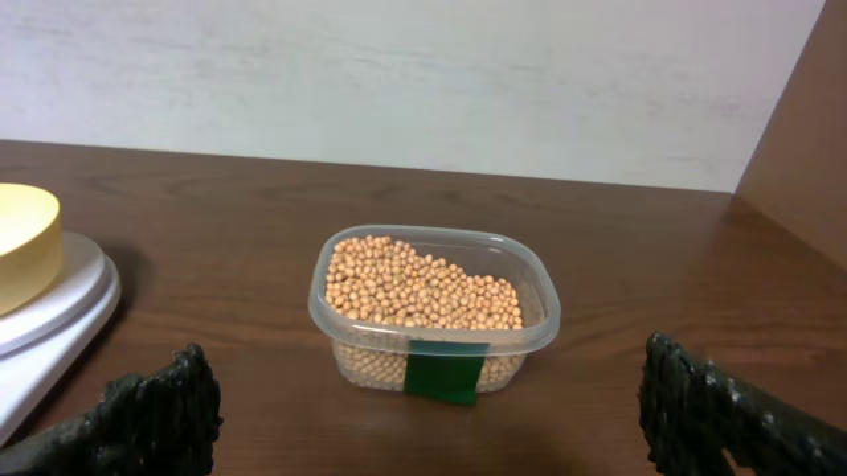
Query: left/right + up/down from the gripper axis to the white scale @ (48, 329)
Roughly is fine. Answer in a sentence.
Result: In the gripper's own frame, pointing the fingers straight at the white scale @ (48, 329) calls for a shift of 24 centimeters left and 9 centimeters down.
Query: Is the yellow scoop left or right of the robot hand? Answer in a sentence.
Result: Compared with the jaws, the yellow scoop is off to the left.
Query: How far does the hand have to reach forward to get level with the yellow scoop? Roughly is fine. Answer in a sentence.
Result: The approach depth from the fingertips to the yellow scoop is about 18 centimeters.
